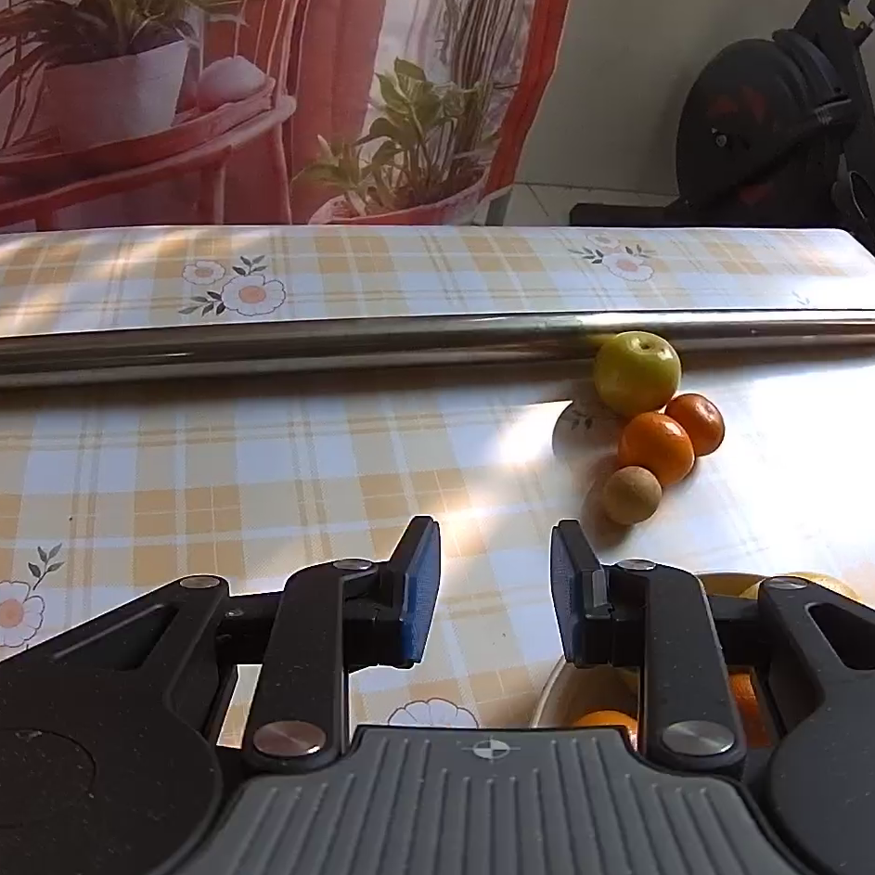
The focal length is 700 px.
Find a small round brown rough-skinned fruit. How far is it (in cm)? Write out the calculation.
Pixel: (632, 494)
Endpoints: (602, 504), (660, 485)
Size in pixels = √((660 - 602)² + (504 - 485)²) = 61 px
Real size ≈ 2.9 cm
Distance from the camera = focal length · real size / size in pixels = 700 · 2.9 / 61 = 33.3 cm
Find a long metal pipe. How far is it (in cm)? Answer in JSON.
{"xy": [368, 342], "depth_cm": 35.0}
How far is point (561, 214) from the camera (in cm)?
154.7
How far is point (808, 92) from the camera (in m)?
1.111
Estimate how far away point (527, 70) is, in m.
0.972
